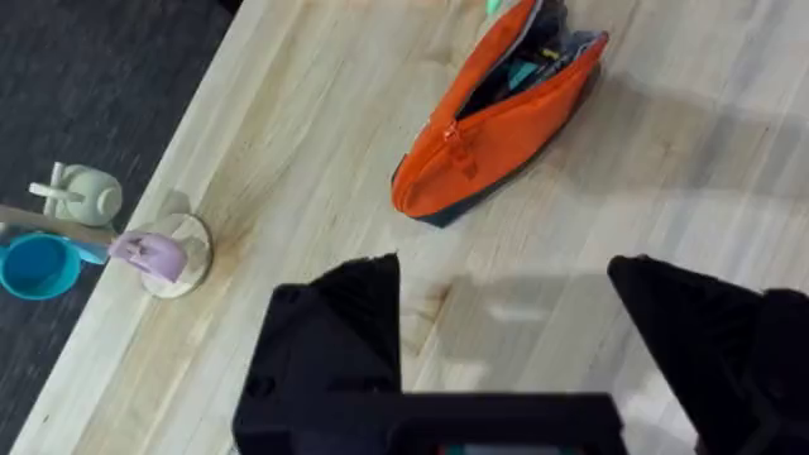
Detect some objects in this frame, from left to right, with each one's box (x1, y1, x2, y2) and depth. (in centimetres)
- blue cup: [0, 233, 81, 301]; 40.0 cm
- purple mug: [109, 231, 187, 283]; 45.6 cm
- orange pencil case: [392, 0, 608, 226]; 42.5 cm
- green object: [508, 61, 538, 91]; 42.7 cm

